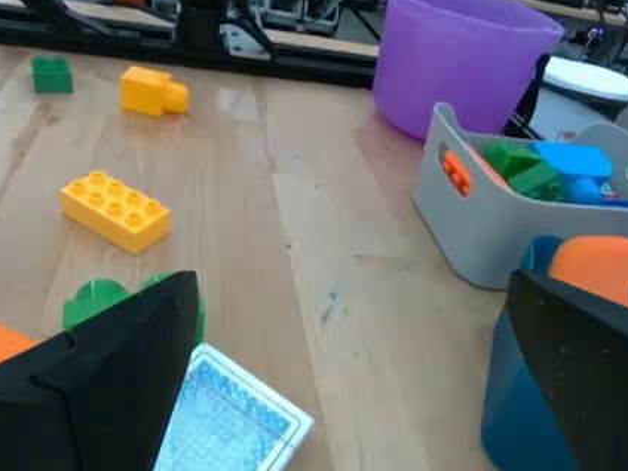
If depth is the z coordinate along the optical axis, pointing away from the lens, is the depth of the yellow brick at (103, 204) lower than that of the green brick at (51, 67)?
Answer: Yes.
If one arm comes in from the left edge of the photo and another from the right, which arm is nearer to the yellow brick at (103, 204), right or left?
Answer: Left.
If a robot cleared objects in order of distance from the camera, farthest first, would the green brick at (51, 67) be cleared before the yellow brick at (103, 204)?
Answer: Yes.
